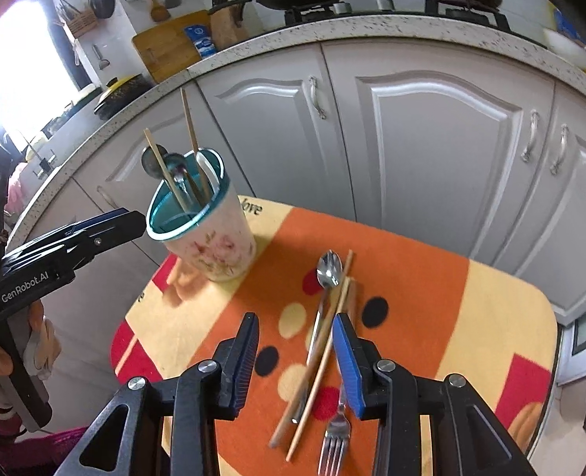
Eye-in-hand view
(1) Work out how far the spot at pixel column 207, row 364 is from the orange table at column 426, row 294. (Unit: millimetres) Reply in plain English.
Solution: The direct distance between the spot at pixel column 207, row 364 and the orange table at column 426, row 294 works out to 237 millimetres.
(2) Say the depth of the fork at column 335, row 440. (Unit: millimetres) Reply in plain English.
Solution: The camera is separated from the fork at column 335, row 440 by 162 millimetres.
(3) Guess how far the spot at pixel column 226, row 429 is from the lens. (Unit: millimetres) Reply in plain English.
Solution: In this image, the depth of the spot at pixel column 226, row 429 is roughly 192 millimetres.
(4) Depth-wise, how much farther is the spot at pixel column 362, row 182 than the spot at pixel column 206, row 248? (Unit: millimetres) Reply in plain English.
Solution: Compared with the spot at pixel column 206, row 248, the spot at pixel column 362, row 182 is farther from the lens by 357 millimetres.
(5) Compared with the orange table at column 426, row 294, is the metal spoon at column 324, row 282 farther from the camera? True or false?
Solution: True.
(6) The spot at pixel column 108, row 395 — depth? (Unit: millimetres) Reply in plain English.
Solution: The depth at the spot at pixel column 108, row 395 is 586 millimetres.
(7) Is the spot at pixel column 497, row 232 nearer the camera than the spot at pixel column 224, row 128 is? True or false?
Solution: True.
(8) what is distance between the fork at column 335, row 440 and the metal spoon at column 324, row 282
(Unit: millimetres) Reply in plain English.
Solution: The 3D distance between the fork at column 335, row 440 and the metal spoon at column 324, row 282 comes to 173 millimetres.
